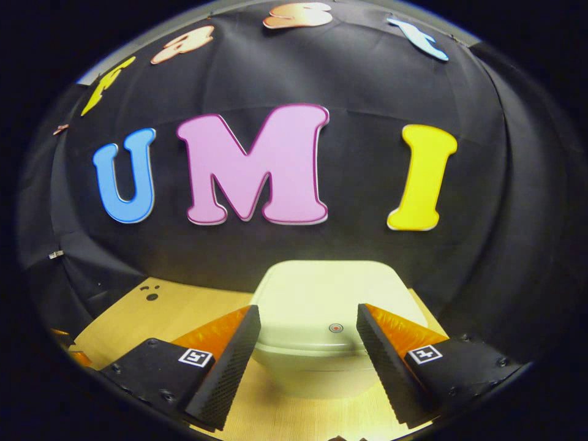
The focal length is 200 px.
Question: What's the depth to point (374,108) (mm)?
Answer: 335 millimetres

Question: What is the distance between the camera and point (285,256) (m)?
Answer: 0.52 metres

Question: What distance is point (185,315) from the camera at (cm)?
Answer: 50 centimetres

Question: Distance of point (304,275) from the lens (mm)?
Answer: 283 millimetres

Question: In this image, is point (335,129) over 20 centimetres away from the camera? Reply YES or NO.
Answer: YES

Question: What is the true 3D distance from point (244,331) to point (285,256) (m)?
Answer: 0.42 metres

